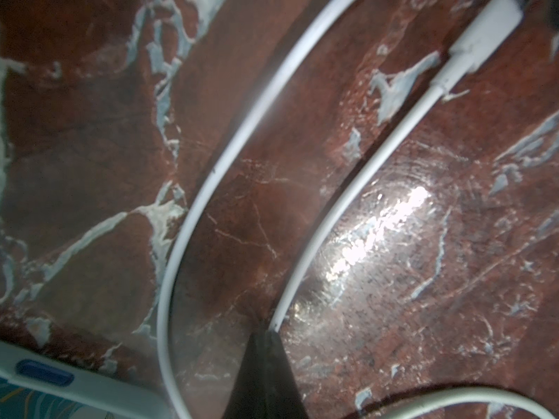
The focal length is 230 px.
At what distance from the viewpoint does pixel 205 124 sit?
0.258ft

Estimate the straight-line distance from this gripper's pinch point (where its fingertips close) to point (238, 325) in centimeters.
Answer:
1.2

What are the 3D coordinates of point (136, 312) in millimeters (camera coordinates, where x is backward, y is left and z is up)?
(-93, 59, -40)

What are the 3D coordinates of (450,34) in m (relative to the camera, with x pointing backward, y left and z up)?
(-0.079, -0.054, 0.053)

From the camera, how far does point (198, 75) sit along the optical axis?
75 millimetres

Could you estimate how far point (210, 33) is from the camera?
0.238ft

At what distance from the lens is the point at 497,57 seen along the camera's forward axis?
82 mm

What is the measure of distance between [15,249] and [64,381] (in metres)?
0.053

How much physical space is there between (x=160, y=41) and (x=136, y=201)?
5.1 centimetres

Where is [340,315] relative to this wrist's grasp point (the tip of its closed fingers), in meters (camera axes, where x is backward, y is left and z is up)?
(-0.005, -0.032, 0.009)

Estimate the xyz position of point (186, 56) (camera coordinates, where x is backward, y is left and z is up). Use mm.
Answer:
(-73, 30, 46)

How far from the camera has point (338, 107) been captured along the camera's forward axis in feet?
0.266

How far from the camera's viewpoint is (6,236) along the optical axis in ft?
0.268

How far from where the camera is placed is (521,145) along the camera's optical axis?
89 millimetres

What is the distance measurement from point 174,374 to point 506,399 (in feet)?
0.490

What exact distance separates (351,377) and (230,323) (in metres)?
0.060

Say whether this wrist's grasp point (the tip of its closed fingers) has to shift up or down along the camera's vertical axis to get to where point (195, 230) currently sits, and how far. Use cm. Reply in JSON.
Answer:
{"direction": "up", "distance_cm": 4.2}

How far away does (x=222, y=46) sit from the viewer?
74 millimetres

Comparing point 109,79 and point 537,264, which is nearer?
point 109,79

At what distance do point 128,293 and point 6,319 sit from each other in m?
0.053

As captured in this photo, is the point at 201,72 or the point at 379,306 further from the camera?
the point at 379,306

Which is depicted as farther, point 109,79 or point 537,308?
point 537,308

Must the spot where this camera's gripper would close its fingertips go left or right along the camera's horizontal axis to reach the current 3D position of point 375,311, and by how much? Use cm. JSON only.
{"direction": "right", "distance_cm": 4.6}

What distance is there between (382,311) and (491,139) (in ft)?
0.235

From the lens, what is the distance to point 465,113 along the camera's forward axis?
85 millimetres
